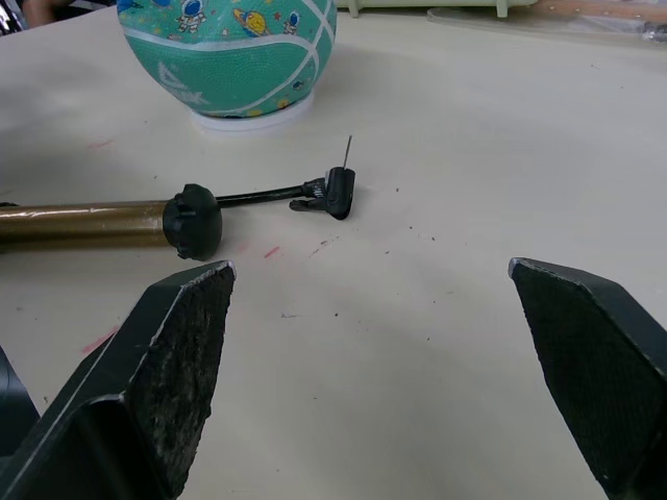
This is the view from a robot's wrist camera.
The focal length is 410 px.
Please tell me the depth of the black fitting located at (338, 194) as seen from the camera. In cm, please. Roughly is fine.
25 cm
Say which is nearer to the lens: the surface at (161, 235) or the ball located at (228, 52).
the surface at (161, 235)
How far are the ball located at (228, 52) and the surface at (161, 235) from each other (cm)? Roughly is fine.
14 cm
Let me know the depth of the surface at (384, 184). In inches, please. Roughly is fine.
11 in
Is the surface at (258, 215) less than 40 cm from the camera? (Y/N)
Y
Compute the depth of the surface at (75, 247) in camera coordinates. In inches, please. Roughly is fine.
10 in
